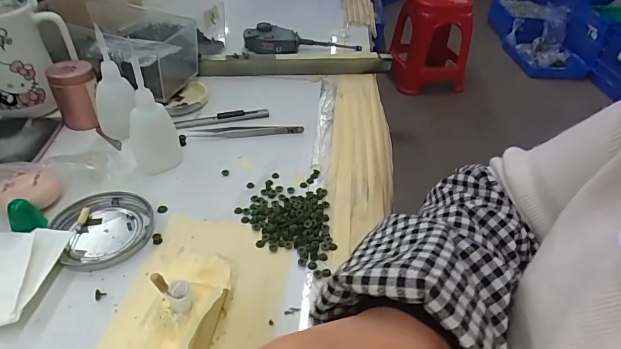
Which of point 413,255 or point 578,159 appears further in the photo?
point 578,159

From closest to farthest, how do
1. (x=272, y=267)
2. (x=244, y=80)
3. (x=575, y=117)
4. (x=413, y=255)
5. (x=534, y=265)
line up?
1. (x=413, y=255)
2. (x=534, y=265)
3. (x=272, y=267)
4. (x=244, y=80)
5. (x=575, y=117)

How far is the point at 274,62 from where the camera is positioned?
557 mm

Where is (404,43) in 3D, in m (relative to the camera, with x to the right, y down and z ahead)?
(0.581, -0.812, 2.434)

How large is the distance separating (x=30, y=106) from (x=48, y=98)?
19 millimetres

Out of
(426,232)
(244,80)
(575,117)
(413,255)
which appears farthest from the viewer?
(575,117)

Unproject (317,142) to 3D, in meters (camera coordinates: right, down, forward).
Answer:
(0.008, -0.036, 0.440)

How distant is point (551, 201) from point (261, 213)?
0.743ft

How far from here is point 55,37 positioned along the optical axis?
438 mm

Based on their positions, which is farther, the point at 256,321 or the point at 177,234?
the point at 177,234

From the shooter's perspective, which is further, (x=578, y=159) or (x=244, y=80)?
(x=244, y=80)

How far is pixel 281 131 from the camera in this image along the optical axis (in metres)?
0.448

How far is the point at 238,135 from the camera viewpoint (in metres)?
0.441

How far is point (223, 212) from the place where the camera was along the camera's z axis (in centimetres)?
35.4

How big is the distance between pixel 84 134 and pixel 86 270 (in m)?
0.203

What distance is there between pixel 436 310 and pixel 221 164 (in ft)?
0.897

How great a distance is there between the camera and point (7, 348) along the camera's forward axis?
248mm

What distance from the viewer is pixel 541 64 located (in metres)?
2.467

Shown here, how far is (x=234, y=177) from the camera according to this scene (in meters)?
0.390

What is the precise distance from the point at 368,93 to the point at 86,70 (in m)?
0.334

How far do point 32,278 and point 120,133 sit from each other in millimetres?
194

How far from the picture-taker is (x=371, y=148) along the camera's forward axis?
1.417 ft

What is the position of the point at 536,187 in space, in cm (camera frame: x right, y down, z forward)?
(17.3, 1.0, 30.0)
